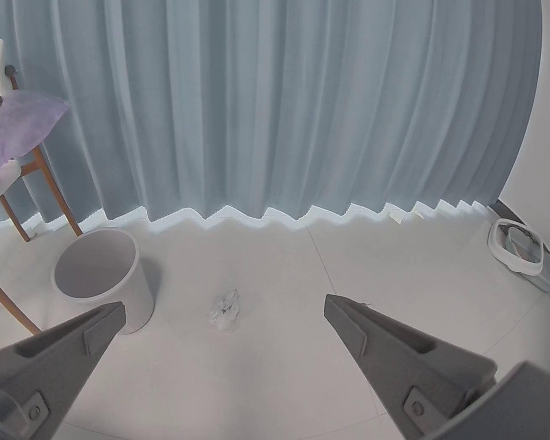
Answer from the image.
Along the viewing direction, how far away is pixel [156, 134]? 62.3cm
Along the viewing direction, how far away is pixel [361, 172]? 89.0cm
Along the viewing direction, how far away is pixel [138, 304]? 45.4cm
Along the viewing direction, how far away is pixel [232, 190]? 87.7cm
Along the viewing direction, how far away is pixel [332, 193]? 94.2cm
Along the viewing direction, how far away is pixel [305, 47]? 55.7cm
